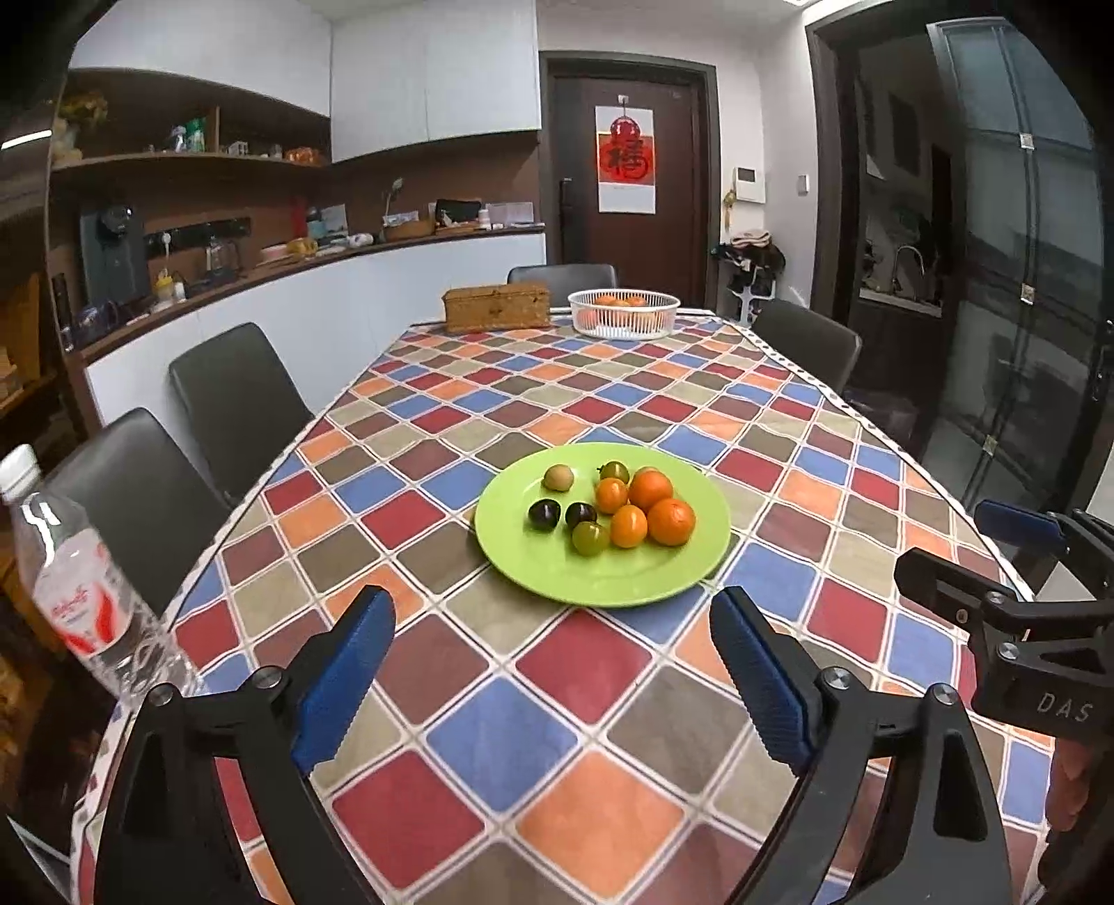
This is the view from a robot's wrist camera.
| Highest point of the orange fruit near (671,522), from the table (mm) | 37 |
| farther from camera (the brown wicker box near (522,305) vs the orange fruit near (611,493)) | brown wicker box |
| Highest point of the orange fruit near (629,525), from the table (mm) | 33 |
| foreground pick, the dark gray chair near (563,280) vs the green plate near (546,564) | green plate |
